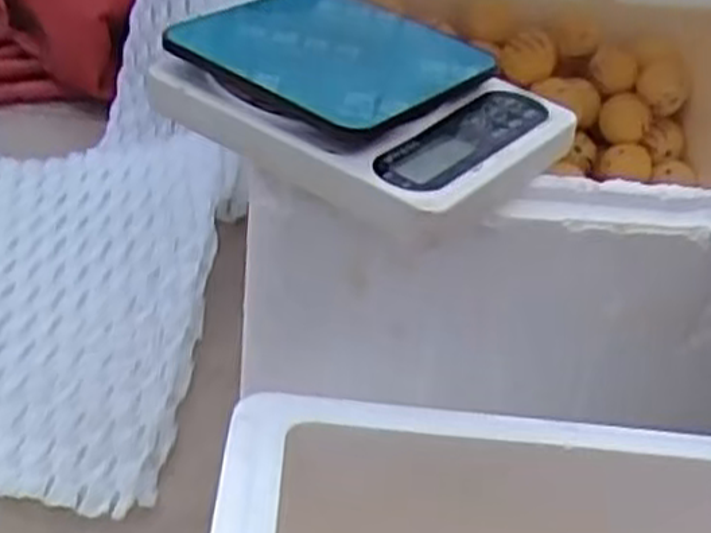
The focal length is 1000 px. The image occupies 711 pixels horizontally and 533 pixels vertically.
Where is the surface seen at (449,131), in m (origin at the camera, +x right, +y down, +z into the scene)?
(0.044, -0.063, 0.465)

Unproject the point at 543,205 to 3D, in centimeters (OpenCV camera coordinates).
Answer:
(8.8, -2.9, 46.9)

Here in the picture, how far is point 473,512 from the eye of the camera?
0.455 meters

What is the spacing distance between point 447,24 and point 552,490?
21.46 inches

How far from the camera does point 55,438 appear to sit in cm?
69.2

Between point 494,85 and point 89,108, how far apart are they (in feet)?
2.221

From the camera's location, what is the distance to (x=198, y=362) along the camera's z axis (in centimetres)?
78.0

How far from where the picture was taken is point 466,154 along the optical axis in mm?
451

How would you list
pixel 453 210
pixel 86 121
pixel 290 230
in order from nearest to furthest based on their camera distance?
1. pixel 453 210
2. pixel 290 230
3. pixel 86 121

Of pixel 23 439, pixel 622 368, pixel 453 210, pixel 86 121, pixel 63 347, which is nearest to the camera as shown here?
pixel 453 210

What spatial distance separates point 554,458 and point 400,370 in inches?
4.38

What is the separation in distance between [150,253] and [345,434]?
1.477 feet

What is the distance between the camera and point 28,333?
76.6 centimetres

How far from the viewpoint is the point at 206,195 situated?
2.914 feet

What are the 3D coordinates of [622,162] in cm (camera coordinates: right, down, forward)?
(25.7, -10.0, 95.6)

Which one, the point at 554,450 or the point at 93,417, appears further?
the point at 93,417

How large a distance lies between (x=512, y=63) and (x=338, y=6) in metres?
0.456

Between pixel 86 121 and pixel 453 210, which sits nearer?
pixel 453 210

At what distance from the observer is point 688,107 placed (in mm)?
1008

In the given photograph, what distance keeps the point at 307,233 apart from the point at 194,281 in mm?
378

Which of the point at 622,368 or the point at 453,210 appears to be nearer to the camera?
the point at 453,210

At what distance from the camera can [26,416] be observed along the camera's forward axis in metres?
0.697

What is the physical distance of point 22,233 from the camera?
2.890ft
